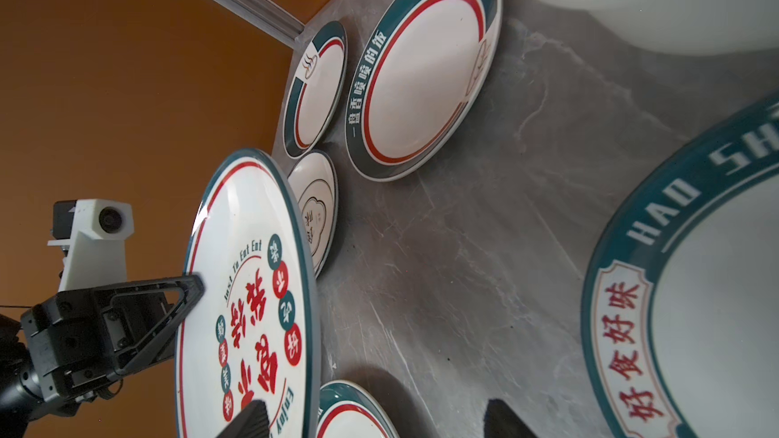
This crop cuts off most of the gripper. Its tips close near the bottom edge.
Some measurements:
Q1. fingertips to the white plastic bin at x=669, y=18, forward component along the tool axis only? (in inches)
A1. 3.0 in.

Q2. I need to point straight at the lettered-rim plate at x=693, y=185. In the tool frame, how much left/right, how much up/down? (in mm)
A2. 147 mm to the right, 48 mm up.

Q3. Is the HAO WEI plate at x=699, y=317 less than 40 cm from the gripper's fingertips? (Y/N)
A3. Y.

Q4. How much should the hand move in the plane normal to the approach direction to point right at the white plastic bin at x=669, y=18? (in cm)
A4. 11.4 cm to the right, 10.8 cm up.

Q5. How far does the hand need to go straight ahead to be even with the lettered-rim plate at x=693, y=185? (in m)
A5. 0.071 m.

